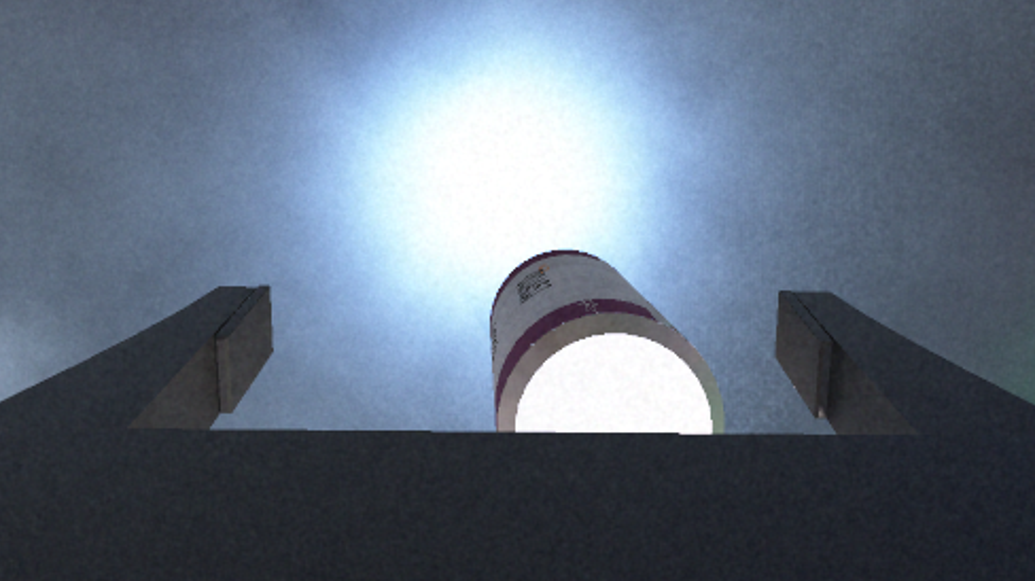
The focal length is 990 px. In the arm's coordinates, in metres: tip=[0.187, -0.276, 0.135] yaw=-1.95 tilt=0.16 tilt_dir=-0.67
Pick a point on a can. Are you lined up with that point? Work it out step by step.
Can: at (592, 355)
Going straight down, the gripper lands at: (498, 217)
Error right in the image: about 0.019 m
Error up in the image: about -0.020 m
Image right, in the arm's axes = (cos(yaw), sin(yaw)) = (cos(-1.95), sin(-1.95)) = (-0.370, -0.929)
Image up, in the arm's axes = (-sin(yaw), cos(yaw)) = (0.929, -0.370)
Move = error right * image right + error up * image up = 0.019 * (-0.370, -0.929) + (-0.020) * (0.929, -0.370) = (-0.026, -0.010) m
Target = tip + move = (0.187, -0.276) + (-0.026, -0.010) = (0.161, -0.286) m
Distance to move = sqrt((-0.026)^2 + (-0.010)^2) = 0.028 m
Lined up (within 0.02 m)? 0.028 >= 0.02, so no
